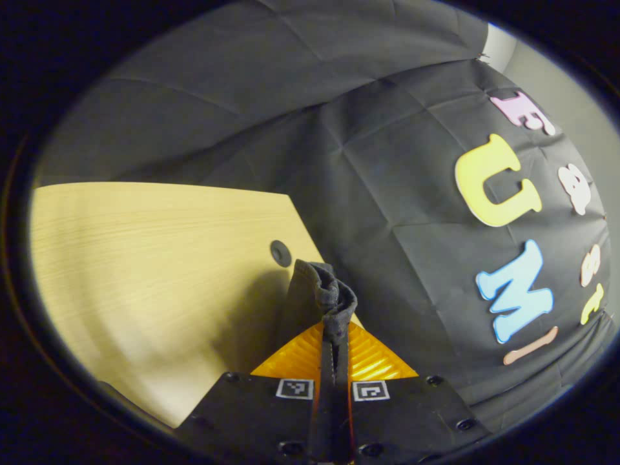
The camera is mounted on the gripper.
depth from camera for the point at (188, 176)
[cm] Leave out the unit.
94.2
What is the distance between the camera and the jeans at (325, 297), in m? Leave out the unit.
0.138
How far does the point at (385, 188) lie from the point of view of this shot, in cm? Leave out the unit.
71.8
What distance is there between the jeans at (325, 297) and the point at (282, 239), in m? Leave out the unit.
0.346
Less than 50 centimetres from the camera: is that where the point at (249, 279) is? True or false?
True.
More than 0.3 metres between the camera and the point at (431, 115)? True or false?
True.
